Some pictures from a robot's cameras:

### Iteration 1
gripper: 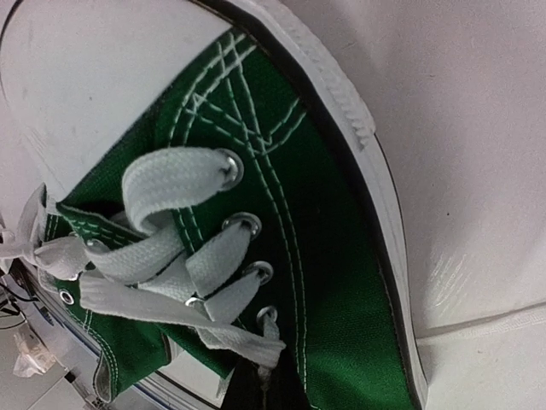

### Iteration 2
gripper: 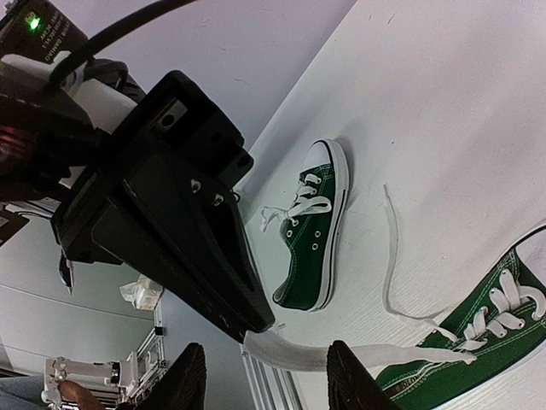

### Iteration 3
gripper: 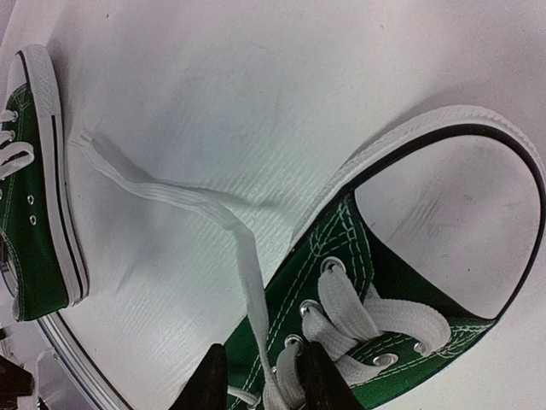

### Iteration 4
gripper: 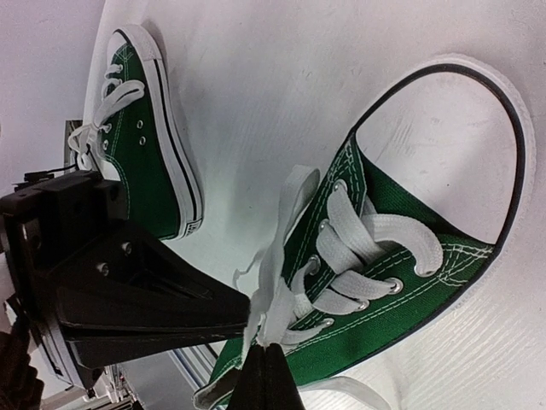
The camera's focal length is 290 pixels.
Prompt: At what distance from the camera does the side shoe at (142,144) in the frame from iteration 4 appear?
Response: approximately 242 millimeters

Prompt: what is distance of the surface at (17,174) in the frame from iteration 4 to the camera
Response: approximately 500 millimeters

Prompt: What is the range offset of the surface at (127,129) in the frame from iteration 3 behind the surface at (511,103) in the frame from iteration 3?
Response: approximately 90 millimeters

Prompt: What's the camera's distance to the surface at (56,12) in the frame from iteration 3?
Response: approximately 211 millimeters

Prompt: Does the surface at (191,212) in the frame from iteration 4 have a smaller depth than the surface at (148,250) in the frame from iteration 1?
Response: no

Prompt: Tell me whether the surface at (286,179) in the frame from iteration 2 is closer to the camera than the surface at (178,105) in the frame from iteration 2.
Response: no

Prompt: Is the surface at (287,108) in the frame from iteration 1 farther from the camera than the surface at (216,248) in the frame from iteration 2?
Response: no

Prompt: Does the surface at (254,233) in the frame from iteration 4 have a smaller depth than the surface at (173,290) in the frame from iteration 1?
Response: no

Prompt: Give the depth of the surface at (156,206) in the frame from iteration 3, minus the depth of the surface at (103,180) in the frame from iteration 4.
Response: 42 millimeters

